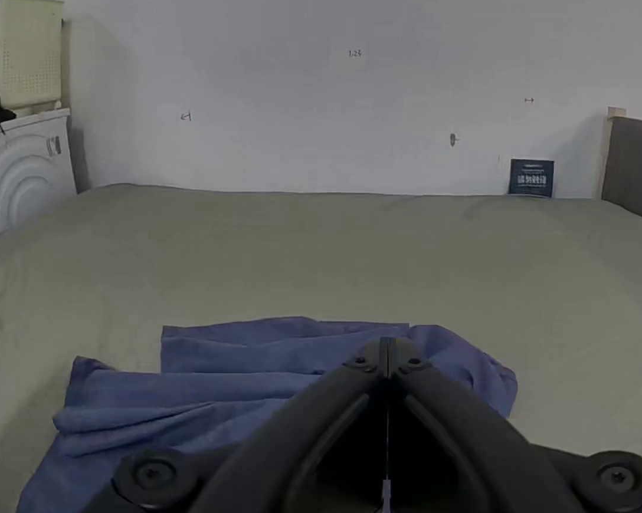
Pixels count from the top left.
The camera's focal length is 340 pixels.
> How far into the scene is the spot at (638, 197), counting from the camera in millimetres? Just the number.
673
> How far into the scene is the spot at (166, 411), counting from the camera in millimetres? Just the number.
341
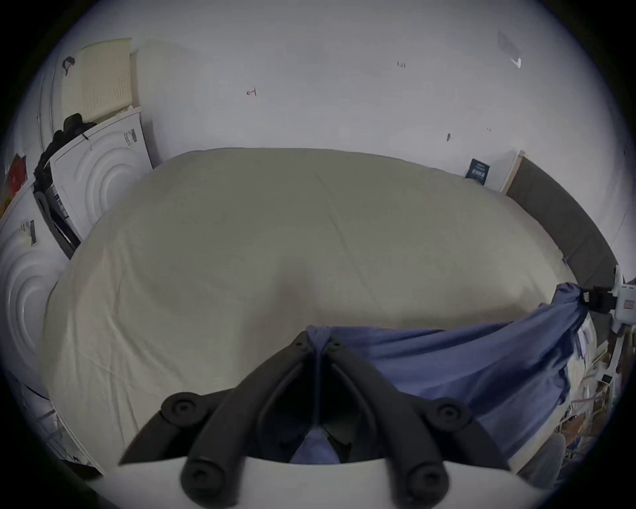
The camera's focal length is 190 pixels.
> How far into the scene is the spot at (328, 117), counting from the camera in millimetres? Just the number.
694
> How far into the scene is the spot at (295, 125), counting from the camera in millimetres? Just the number.
722
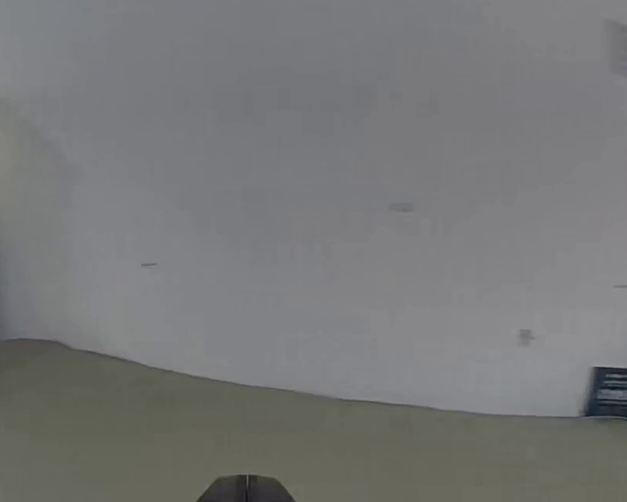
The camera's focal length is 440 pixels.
> How far into the scene is the spot at (154, 254), counting from the camera in millimetres? Just the number.
1125
> How far into the scene is the spot at (476, 100), counting from the camera in millimetres? Just the number.
1001
